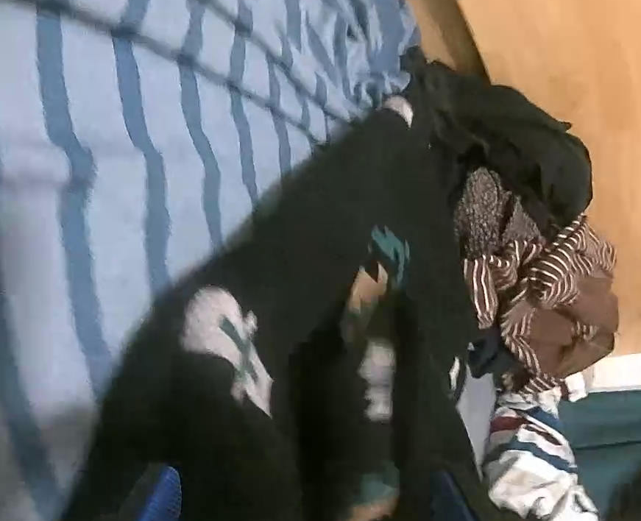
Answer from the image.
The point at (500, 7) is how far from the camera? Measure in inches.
approximately 19.3 in
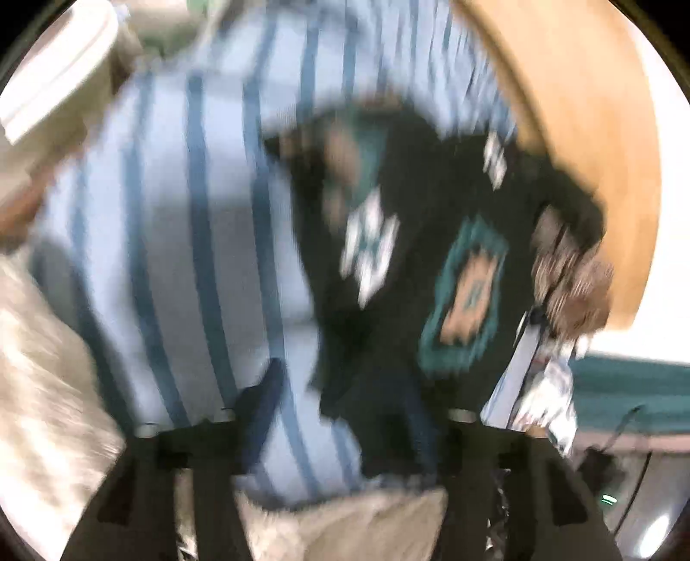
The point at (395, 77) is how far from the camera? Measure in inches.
approximately 8.4 in
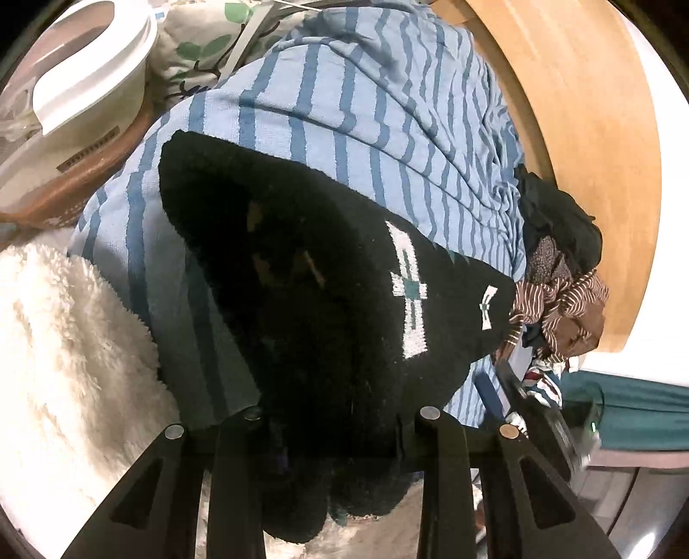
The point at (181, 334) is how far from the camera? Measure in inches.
approximately 6.1 in
